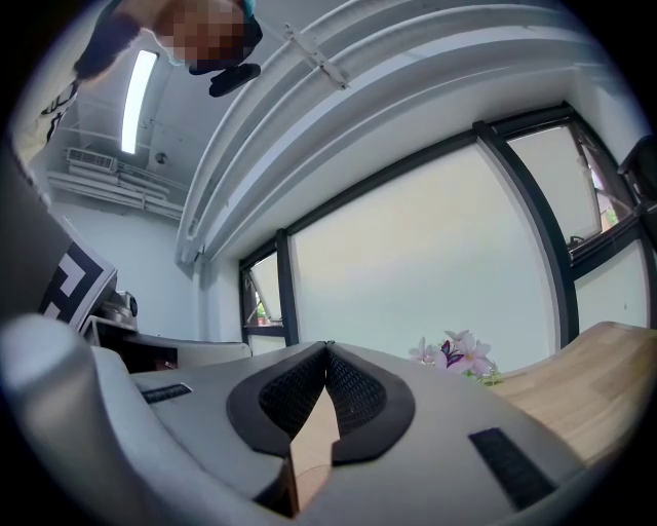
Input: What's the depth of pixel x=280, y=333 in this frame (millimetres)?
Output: 1244
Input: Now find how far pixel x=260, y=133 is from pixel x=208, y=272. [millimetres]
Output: 2099
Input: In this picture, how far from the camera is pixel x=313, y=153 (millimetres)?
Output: 878
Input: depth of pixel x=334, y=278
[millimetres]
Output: 1038
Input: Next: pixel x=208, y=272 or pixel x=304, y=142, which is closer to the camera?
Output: pixel x=304, y=142
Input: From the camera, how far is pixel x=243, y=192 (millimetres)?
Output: 1127
